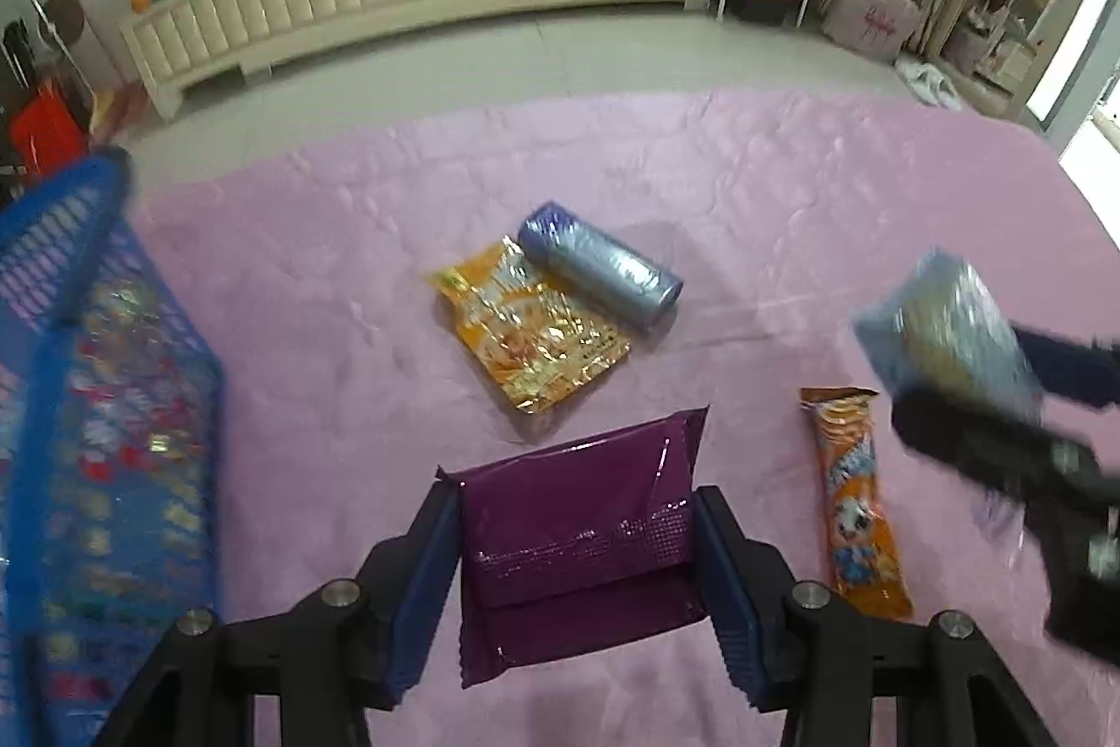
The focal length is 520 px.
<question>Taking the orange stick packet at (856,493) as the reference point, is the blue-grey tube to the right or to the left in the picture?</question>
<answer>Left.</answer>
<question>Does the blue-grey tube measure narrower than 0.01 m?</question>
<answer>No.</answer>
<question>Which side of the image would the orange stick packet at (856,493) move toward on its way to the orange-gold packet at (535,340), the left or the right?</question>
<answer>Left.</answer>
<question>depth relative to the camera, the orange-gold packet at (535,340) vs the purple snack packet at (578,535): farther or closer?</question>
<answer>Farther.</answer>
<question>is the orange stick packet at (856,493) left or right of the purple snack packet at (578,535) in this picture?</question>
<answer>Right.</answer>
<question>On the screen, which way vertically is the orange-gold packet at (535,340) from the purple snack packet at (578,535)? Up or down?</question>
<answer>Up.</answer>
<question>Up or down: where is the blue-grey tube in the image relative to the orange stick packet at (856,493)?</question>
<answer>Up.</answer>
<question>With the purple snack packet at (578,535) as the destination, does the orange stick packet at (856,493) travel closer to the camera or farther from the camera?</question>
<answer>Closer.</answer>
